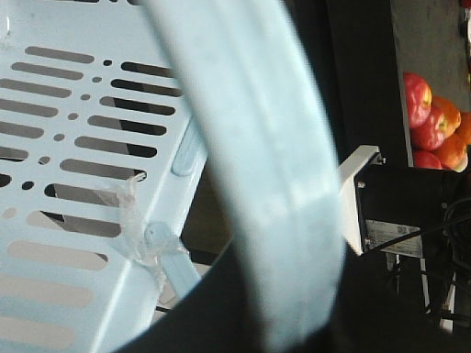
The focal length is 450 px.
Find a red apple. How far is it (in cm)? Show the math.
Pixel: (417, 89)
Endpoints: (416, 74), (421, 124)
Size in pixels = sqrt((421 - 416)**2 + (124 - 74)**2) = 50 px
True size ~ 9.8 cm
Depth = focal length * true size / size in pixels = 450 * 9.8 / 50 = 88.2 cm
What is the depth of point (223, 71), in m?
0.061
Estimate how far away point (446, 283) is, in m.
0.537
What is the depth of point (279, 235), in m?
0.083
